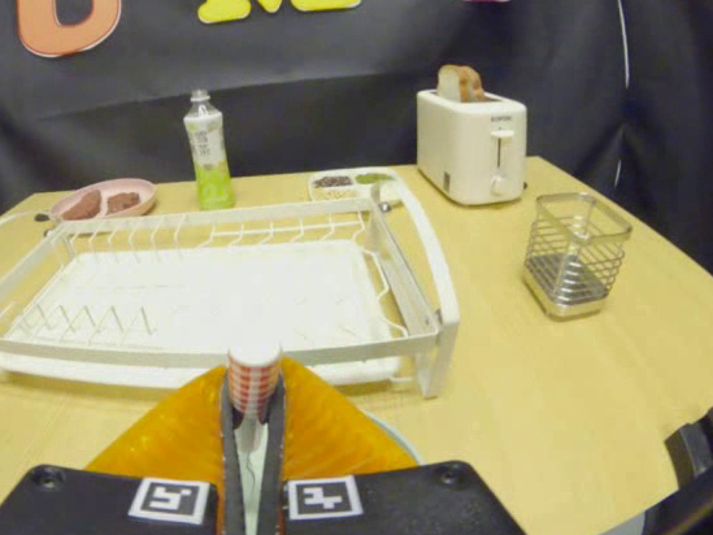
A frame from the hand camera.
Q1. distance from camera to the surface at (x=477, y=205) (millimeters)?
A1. 625

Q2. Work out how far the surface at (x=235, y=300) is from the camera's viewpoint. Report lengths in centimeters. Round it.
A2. 40

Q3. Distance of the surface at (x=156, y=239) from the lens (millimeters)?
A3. 526

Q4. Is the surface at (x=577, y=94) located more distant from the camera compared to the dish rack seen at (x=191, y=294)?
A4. Yes.

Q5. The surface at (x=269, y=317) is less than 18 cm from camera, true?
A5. No.

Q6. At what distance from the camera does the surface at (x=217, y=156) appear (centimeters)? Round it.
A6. 58

